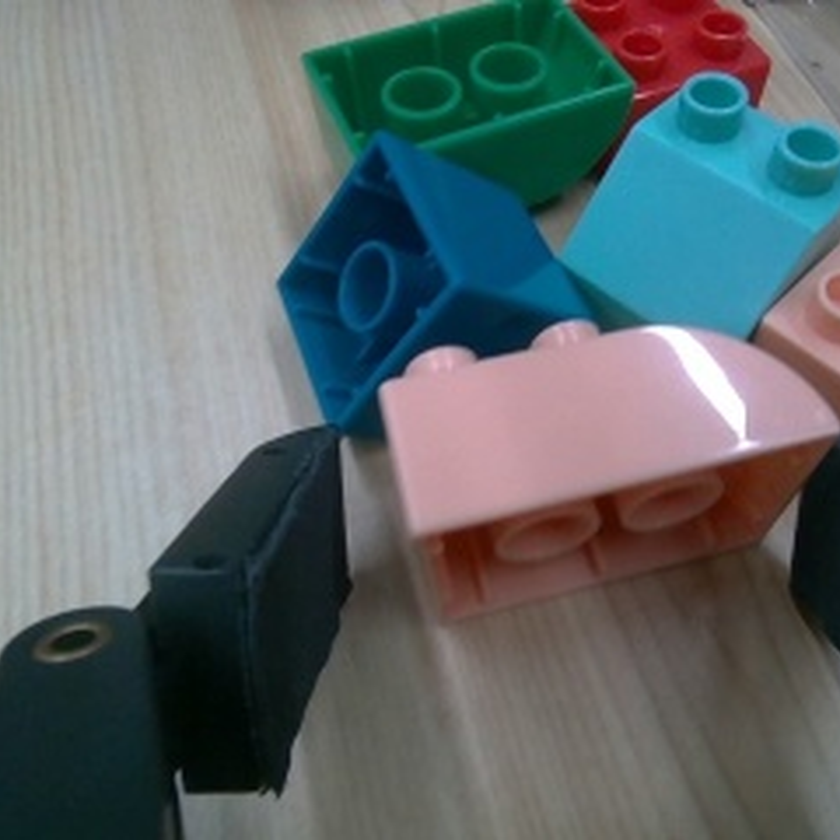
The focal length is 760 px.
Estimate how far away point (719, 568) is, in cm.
10.7
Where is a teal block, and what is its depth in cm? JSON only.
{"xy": [726, 201], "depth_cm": 10.6}
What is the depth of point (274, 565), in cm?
6.6
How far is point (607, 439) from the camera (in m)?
0.082
